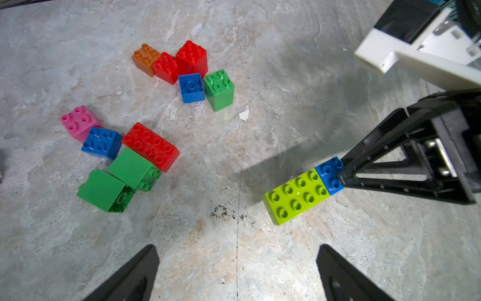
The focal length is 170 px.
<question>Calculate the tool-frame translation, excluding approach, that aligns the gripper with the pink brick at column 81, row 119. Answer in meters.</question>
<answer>The gripper should go 0.197 m left and 0.028 m up.</answer>
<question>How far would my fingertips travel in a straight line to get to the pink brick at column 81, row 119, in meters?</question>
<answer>About 0.246 m from the pink brick at column 81, row 119.</answer>
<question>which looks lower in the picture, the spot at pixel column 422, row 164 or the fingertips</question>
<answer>The fingertips are lower in the picture.</answer>
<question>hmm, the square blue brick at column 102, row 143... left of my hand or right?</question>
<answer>Looks like left.</answer>
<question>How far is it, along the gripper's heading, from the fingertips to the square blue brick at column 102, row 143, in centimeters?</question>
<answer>12.6 cm or so.</answer>
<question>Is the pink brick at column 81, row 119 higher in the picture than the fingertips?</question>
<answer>Yes.</answer>
